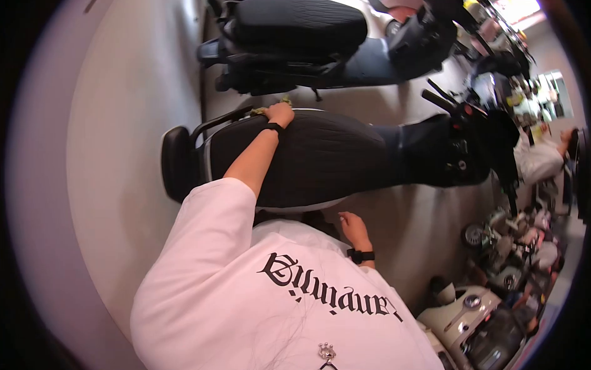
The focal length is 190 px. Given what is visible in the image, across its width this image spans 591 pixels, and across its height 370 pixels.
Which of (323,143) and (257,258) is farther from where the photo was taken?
(323,143)

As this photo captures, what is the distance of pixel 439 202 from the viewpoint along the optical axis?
1.497 metres

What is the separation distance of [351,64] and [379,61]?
0.946ft

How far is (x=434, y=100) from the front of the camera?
472mm

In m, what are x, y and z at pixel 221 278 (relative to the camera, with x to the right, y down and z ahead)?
(-0.073, 0.092, 0.164)

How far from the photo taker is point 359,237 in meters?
0.498

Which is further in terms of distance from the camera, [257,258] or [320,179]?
[320,179]

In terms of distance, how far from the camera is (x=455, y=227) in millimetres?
1477

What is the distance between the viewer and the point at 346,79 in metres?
0.990

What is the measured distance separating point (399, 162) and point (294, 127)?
77.6cm

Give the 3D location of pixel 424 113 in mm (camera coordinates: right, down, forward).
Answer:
(1196, -648, 1395)

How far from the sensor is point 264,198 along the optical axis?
695mm

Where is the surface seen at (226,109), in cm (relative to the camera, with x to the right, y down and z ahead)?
(-56.8, -61.2, 141.7)

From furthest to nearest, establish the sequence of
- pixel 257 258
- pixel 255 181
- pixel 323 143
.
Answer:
pixel 323 143
pixel 255 181
pixel 257 258

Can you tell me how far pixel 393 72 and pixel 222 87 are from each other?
125.5 cm

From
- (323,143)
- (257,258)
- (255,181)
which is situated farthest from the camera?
(323,143)

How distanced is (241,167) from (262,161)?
0.184 ft

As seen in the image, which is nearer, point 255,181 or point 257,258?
point 257,258

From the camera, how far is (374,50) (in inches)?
39.68

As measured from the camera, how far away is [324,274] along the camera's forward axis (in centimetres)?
26.1

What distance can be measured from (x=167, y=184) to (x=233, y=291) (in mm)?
333

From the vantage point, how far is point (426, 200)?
1483mm

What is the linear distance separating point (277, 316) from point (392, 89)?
1.771 metres
